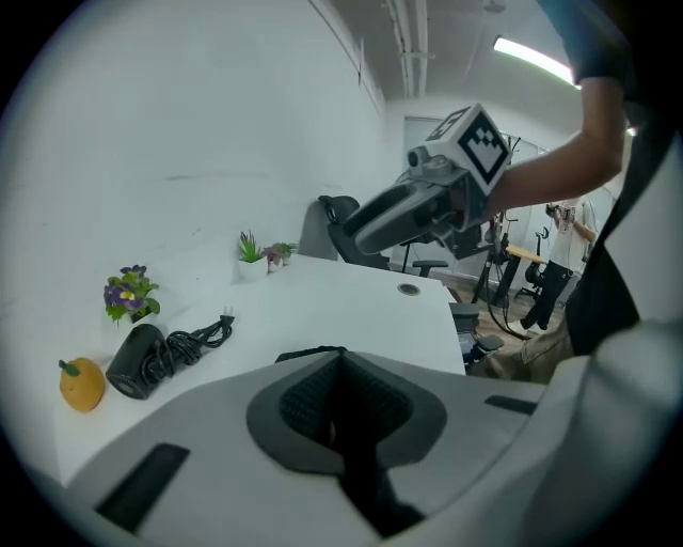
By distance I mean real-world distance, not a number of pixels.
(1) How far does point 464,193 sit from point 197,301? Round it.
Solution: 57 cm
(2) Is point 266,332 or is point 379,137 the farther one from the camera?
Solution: point 379,137
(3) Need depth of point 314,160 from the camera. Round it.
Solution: 69 cm
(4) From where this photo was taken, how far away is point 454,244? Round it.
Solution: 16 cm
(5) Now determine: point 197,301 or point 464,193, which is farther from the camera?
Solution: point 197,301
